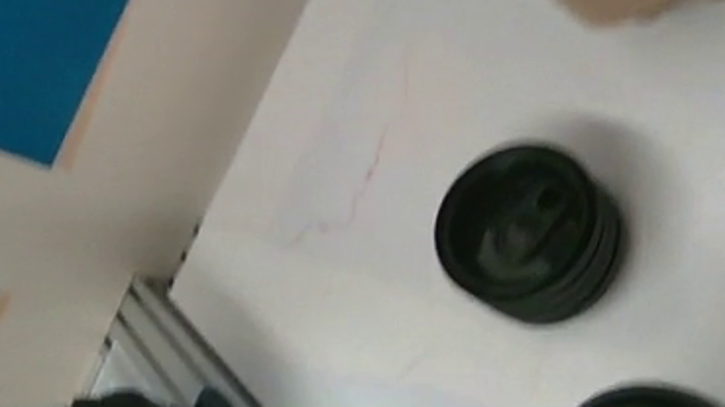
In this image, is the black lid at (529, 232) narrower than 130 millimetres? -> yes
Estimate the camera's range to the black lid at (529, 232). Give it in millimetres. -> The camera is 405 millimetres from the black lid at (529, 232).
